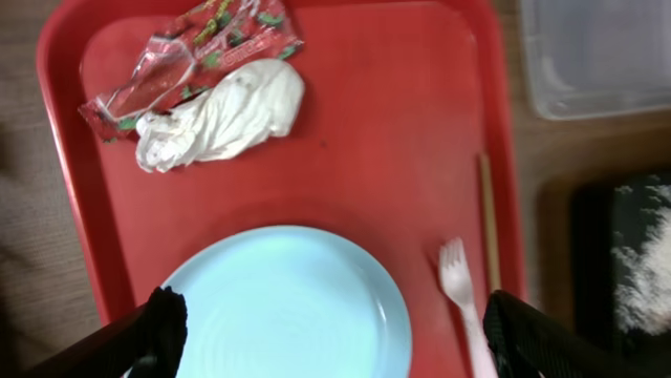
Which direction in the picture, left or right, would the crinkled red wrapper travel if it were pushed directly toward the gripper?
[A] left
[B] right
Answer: B
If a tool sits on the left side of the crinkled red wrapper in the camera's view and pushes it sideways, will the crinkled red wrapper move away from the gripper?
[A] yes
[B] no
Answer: B
